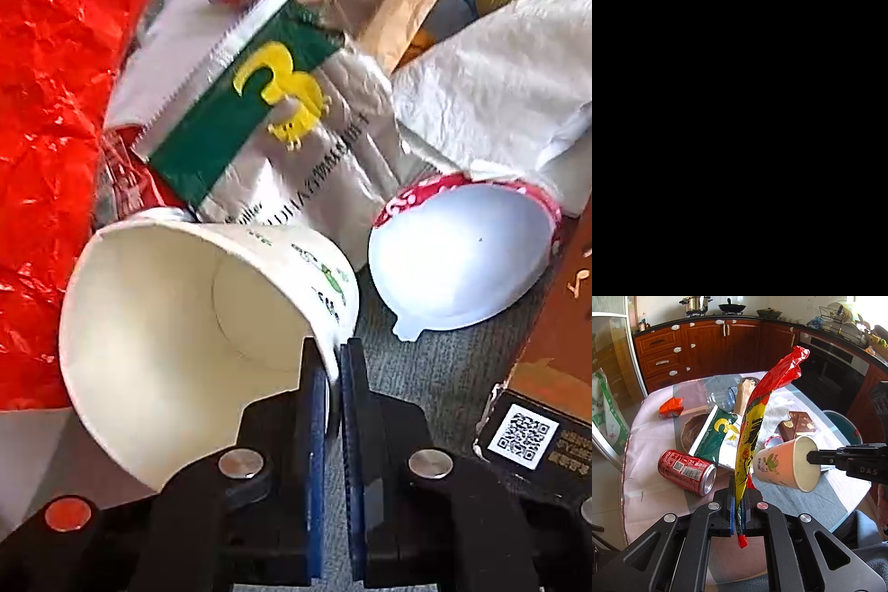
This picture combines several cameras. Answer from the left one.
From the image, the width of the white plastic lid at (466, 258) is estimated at 3 inches.
